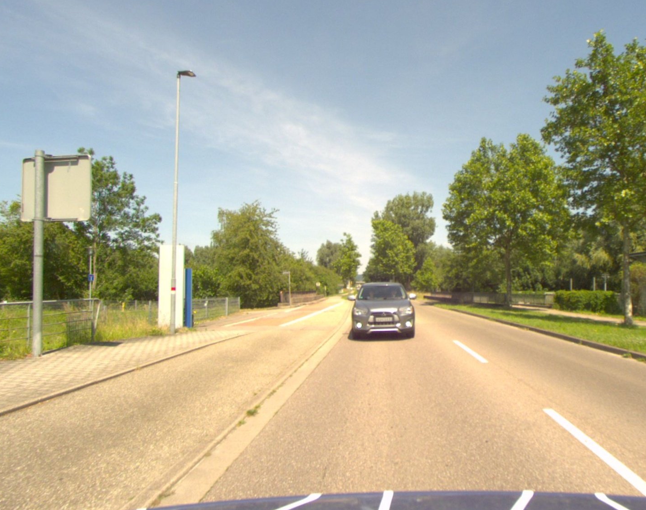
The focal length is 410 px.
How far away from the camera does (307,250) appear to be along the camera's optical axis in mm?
76304

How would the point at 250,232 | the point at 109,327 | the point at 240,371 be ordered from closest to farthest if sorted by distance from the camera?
the point at 240,371, the point at 109,327, the point at 250,232

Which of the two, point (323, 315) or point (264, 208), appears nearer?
point (323, 315)

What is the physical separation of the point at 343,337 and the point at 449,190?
70.9 ft

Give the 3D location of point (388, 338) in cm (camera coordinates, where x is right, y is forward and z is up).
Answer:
(212, 1263, -261)

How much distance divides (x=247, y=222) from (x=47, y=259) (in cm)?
1530

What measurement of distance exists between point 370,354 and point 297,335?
4.46m

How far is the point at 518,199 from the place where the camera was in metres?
27.1

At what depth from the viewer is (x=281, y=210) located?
38.7m

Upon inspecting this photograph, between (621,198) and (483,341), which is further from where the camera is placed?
(621,198)

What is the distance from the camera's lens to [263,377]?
7596mm

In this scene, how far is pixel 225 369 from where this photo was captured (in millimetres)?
8274

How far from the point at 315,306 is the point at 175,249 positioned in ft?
54.2

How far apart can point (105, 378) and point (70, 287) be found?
3801 cm

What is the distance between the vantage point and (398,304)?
1221cm

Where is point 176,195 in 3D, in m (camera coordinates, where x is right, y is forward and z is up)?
(-4.39, 13.91, 1.78)

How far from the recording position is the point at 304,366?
8.65 metres

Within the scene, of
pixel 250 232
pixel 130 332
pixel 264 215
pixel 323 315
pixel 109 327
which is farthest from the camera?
pixel 264 215

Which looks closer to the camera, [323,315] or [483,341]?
[483,341]

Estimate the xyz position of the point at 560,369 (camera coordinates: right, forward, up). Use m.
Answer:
(4.79, 7.51, -2.29)

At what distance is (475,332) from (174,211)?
10.7 m

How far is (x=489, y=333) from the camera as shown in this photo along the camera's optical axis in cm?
1376

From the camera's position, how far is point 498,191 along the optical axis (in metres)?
28.4
